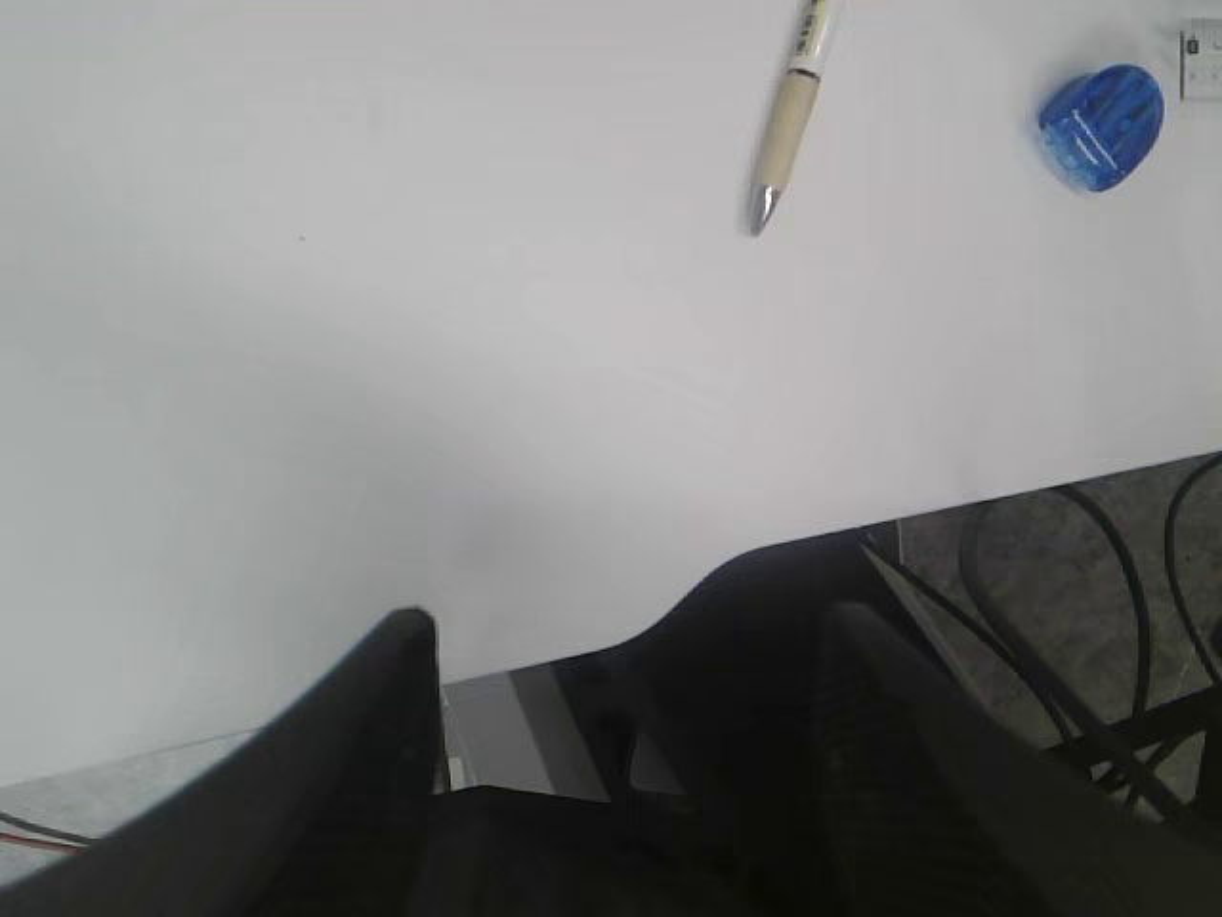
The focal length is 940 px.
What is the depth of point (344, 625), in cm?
31.0
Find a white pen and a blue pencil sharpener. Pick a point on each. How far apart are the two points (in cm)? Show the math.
White pen: pixel (799, 86), depth ≈ 31.5 cm
Blue pencil sharpener: pixel (1100, 125), depth ≈ 33.6 cm
Offset across the image ≈ 11.1 cm
Depth offset = 33.6 − 31.5 = 2.1 cm
Straight-line distance = √(offset across the image² + depth offset²) = √(11.1² + 2.1²) = 11.3 cm
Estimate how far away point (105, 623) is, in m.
0.293
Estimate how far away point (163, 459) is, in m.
0.291
